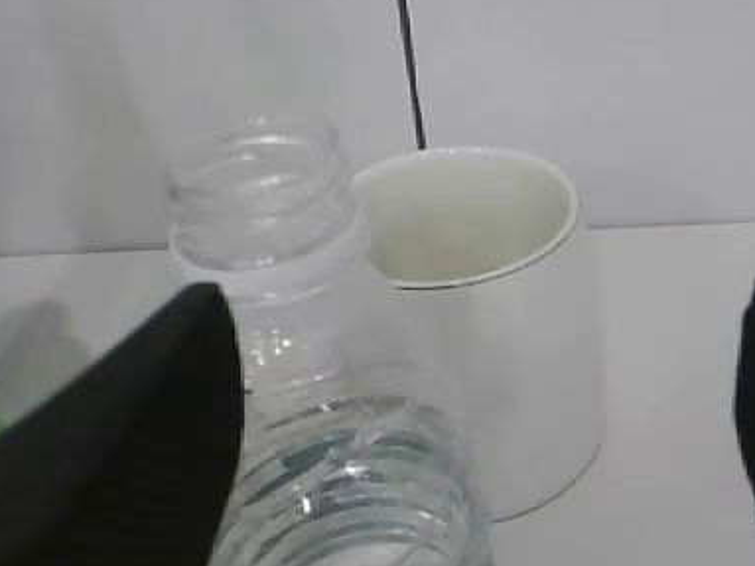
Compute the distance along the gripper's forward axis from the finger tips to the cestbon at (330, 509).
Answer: 0.026 m.
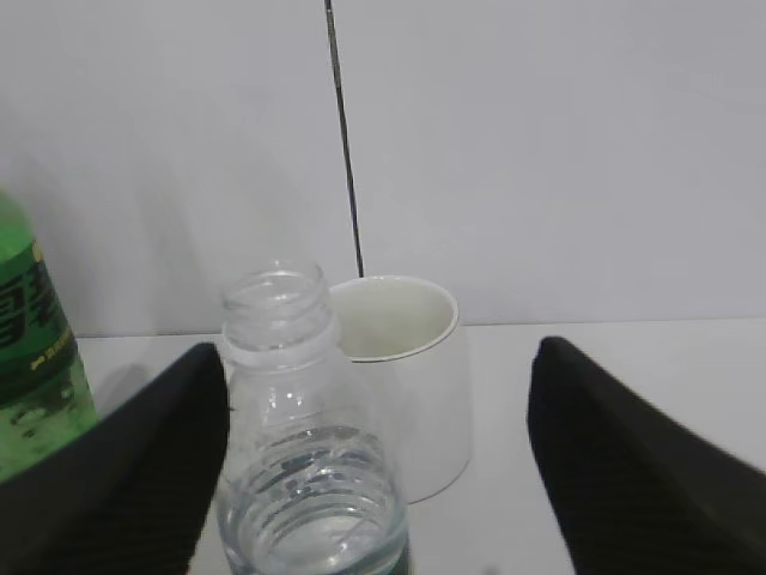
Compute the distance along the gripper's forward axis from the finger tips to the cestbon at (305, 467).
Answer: 0.029 m.
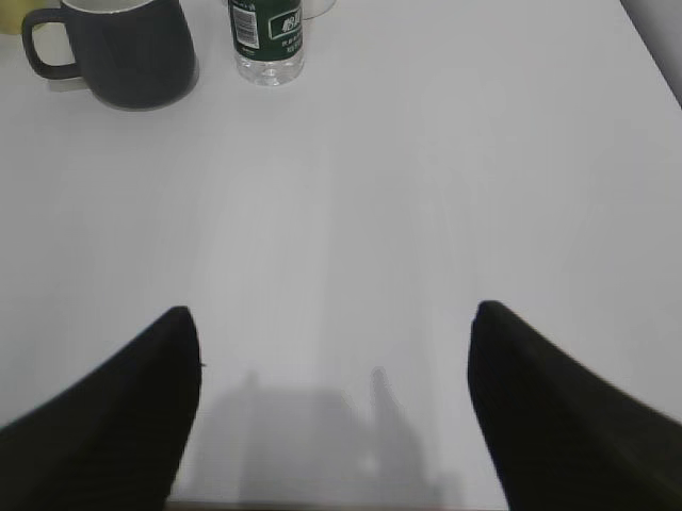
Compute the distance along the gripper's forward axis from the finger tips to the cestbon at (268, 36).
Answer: 0.321 m.
